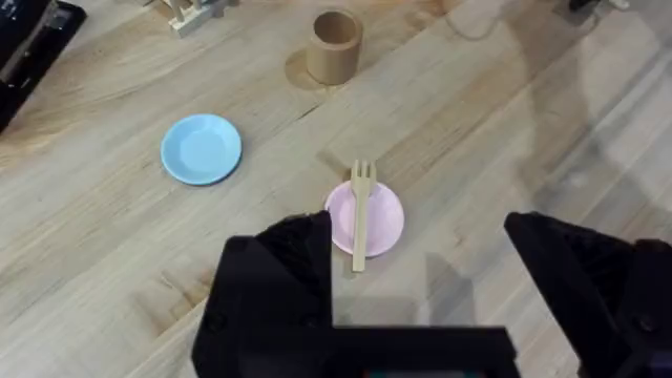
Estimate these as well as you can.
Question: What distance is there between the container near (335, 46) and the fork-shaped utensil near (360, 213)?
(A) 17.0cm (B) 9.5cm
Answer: (A) 17.0cm

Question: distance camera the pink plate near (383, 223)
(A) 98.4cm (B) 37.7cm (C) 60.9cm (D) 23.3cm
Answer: (B) 37.7cm

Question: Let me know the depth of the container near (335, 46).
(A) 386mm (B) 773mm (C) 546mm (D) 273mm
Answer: (A) 386mm

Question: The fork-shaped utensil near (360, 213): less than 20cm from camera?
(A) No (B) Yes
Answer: (A) No

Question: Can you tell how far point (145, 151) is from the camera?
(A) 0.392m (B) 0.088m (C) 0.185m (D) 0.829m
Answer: (A) 0.392m

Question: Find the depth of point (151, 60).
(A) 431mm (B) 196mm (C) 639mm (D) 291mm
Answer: (A) 431mm

